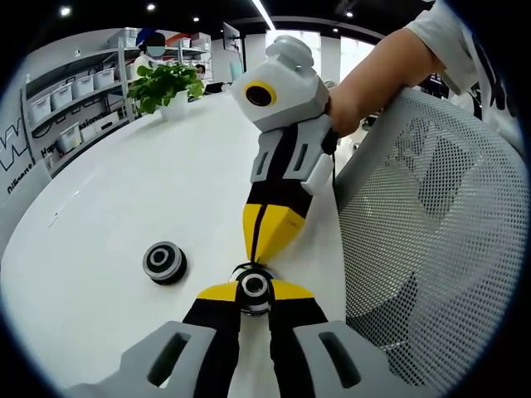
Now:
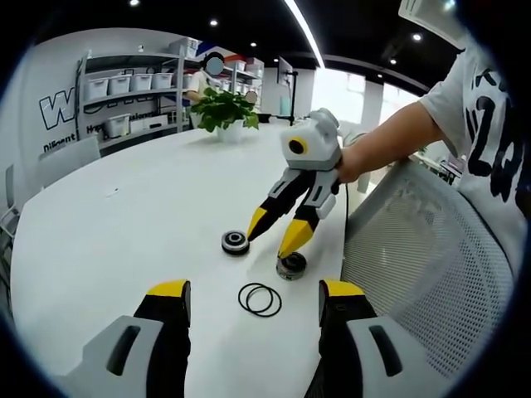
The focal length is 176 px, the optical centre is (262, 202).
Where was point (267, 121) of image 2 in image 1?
[220, 90]
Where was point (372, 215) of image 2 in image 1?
[371, 171]
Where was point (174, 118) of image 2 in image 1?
[125, 113]
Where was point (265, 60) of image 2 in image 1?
[211, 32]
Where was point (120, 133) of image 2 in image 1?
[73, 144]
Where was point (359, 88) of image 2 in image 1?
[315, 44]
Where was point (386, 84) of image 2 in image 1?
[343, 38]
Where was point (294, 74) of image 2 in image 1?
[241, 37]
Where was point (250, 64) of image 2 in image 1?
[196, 39]
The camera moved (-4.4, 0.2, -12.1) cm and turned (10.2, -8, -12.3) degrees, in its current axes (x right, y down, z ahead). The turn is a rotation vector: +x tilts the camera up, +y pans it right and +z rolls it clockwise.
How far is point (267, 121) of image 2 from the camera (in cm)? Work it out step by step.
Match in image 1: (220, 90)
Lens distortion: too large to triangulate
Estimated depth ≈ 193.9 cm
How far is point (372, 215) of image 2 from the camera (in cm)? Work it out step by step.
Match in image 1: (371, 171)
Lens distortion: too large to triangulate
Estimated depth ≈ 30.4 cm
